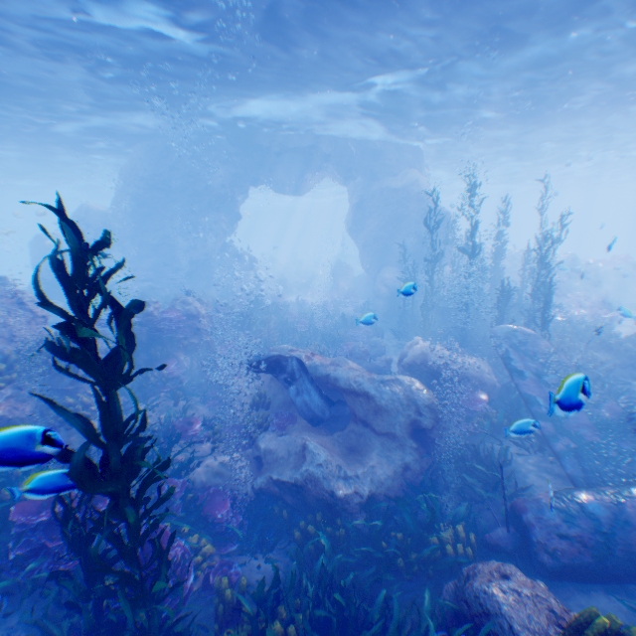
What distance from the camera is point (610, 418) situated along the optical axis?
327 inches

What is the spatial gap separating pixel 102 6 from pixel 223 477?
1427cm

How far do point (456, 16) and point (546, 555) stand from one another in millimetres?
14863

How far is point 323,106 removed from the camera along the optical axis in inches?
693

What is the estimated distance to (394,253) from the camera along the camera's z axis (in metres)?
25.3

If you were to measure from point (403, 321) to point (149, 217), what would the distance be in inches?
822

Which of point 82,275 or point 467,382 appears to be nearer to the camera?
point 82,275

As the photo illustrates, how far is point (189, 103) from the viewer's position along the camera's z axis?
16.9 meters

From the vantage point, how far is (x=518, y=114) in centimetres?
1933

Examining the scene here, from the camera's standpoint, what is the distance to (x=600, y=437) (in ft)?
26.1

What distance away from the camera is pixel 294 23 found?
34.9 ft

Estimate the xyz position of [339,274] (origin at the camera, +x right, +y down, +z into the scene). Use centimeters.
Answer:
(206, -417, 3064)

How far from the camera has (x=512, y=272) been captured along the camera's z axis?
27.7 metres

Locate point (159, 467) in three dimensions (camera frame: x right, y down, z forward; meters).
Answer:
(-1.86, 1.76, 3.73)

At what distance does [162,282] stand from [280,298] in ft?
34.4

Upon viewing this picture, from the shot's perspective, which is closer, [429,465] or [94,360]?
[94,360]

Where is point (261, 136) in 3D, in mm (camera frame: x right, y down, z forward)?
(-3813, -12315, 21594)

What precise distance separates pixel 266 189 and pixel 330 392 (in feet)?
145

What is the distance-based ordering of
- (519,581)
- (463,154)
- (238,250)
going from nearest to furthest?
(519,581) → (238,250) → (463,154)

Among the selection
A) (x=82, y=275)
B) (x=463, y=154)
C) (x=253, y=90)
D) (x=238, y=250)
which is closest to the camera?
(x=82, y=275)

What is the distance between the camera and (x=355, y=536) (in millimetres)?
6586

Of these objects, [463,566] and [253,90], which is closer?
[463,566]

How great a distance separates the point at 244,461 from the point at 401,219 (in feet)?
69.4
